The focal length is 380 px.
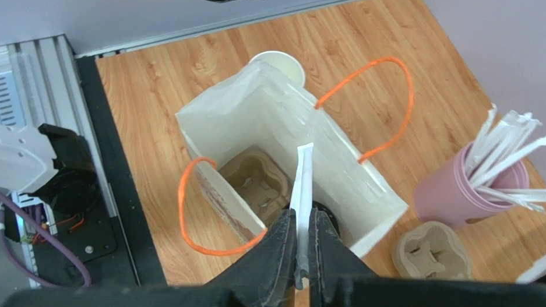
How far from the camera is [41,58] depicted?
2.260 feet

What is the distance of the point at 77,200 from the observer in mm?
516

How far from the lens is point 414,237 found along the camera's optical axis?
0.556 metres

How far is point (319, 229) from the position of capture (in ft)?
0.371

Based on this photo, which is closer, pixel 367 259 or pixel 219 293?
pixel 219 293

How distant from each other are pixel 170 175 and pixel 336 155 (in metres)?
0.322

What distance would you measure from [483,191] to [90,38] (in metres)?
0.735

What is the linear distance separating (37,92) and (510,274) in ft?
2.832

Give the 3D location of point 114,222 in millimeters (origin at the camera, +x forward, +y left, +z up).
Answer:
(583, 240, -106)

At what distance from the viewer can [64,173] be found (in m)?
0.462

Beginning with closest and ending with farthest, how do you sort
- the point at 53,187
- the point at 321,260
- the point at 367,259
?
the point at 321,260 → the point at 53,187 → the point at 367,259

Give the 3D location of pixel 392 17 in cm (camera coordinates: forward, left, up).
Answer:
(82.7, -26.5, 30.1)

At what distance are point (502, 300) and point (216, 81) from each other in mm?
704

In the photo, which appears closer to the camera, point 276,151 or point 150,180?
point 276,151

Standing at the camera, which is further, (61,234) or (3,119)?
(3,119)

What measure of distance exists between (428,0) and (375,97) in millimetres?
306

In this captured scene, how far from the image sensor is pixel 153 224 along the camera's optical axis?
0.589 m

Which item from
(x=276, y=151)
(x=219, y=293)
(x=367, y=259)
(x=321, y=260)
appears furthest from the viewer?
(x=367, y=259)

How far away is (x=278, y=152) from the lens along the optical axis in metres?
0.541

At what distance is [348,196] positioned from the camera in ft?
1.412

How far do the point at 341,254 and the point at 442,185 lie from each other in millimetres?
524

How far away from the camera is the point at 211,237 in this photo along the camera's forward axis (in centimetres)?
58.9

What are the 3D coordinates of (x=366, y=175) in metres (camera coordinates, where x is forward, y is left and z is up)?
(0.380, -0.097, -0.022)
